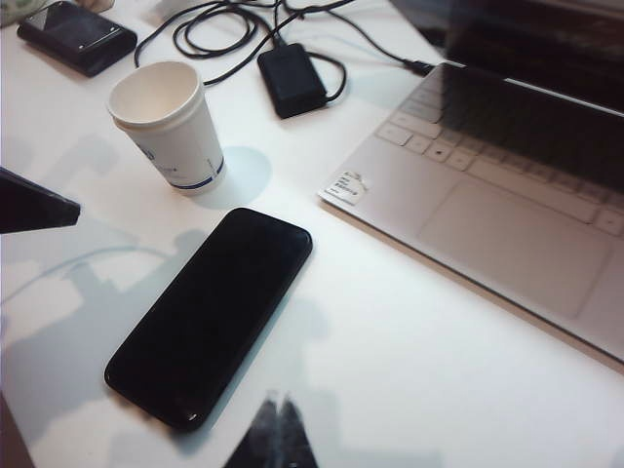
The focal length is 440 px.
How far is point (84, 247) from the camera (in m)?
0.38
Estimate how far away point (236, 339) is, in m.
0.30
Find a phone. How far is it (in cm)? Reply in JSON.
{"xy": [210, 314], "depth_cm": 31.1}
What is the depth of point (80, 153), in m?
0.45
